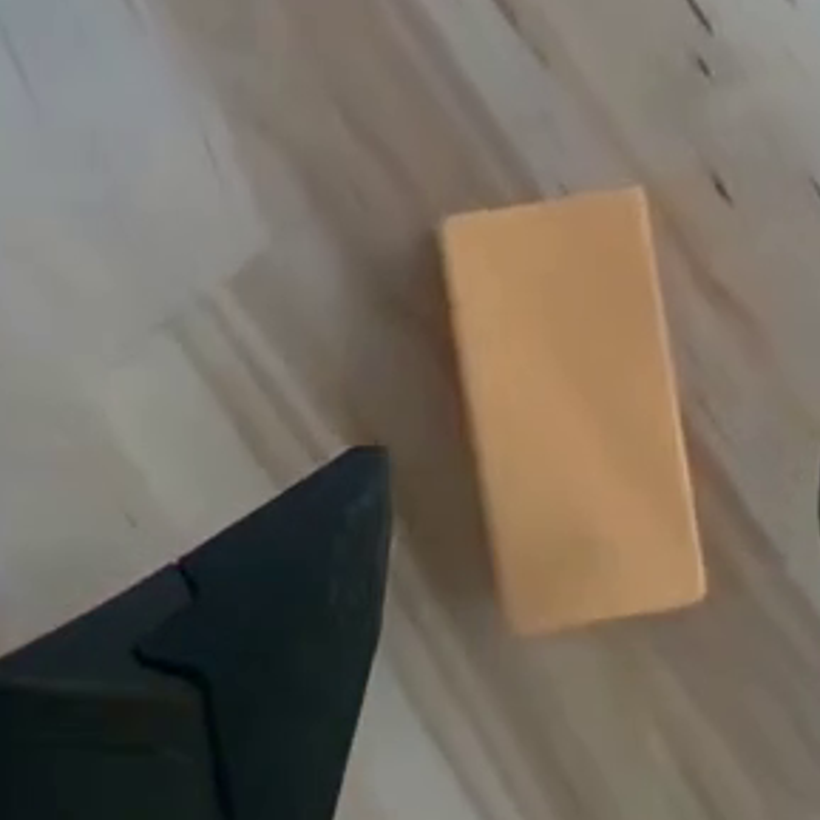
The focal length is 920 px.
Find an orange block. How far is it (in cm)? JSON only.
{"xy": [551, 262], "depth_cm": 13.2}
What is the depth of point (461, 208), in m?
0.152
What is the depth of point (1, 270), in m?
0.148
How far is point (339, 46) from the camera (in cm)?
15.0
